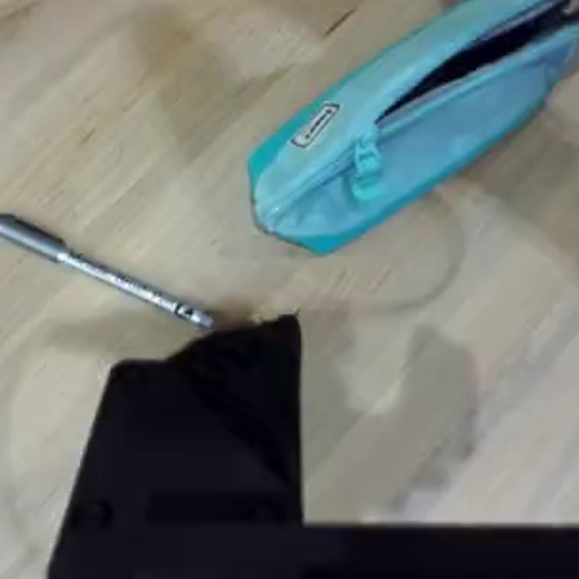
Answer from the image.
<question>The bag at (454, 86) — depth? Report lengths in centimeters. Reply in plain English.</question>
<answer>The z-distance from the camera to the bag at (454, 86) is 34.8 cm.</answer>
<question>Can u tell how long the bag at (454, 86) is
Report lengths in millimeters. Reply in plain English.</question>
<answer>The overall length of the bag at (454, 86) works out to 211 mm.</answer>
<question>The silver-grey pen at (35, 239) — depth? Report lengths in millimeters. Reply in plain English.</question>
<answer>Along the camera's viewing axis, the silver-grey pen at (35, 239) is 396 mm out.</answer>
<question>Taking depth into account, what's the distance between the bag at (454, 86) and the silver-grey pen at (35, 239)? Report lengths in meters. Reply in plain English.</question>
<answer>The 3D distance between the bag at (454, 86) and the silver-grey pen at (35, 239) comes to 0.245 m.</answer>
